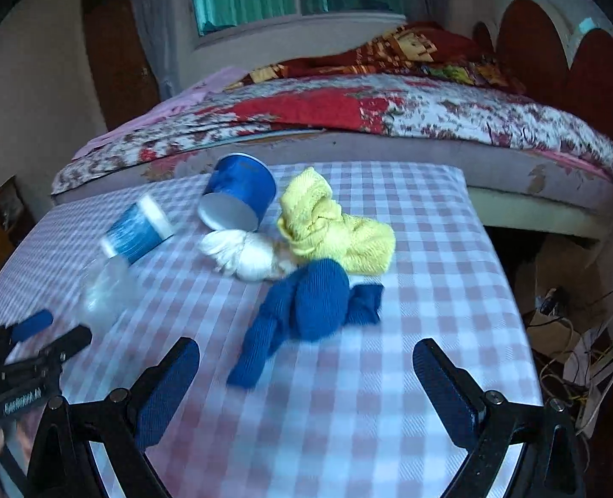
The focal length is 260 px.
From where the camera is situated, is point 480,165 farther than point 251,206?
Yes

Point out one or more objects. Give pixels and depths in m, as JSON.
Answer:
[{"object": "yellow knotted cloth", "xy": [335, 227], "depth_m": 0.187}, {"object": "blue knotted cloth", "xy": [311, 308], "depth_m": 0.149}]

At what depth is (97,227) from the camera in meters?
0.382

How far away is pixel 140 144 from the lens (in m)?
0.500

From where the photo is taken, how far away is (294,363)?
165mm

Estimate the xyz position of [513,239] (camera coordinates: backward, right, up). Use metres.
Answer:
(-0.736, 0.761, 0.048)

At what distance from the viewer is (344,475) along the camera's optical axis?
0.340 feet

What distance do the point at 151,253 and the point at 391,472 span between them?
33.1 centimetres

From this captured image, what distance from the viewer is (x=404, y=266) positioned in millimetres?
216

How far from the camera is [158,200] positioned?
1.312ft

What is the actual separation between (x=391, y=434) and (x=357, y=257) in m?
0.131

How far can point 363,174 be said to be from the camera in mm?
349

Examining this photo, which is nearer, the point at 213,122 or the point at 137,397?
the point at 137,397

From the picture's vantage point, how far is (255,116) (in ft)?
1.457

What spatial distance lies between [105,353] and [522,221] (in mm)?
796

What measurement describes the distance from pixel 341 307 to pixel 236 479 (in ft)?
0.420

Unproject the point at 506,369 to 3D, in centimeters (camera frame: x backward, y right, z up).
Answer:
(-12.7, 14.0, -8.1)
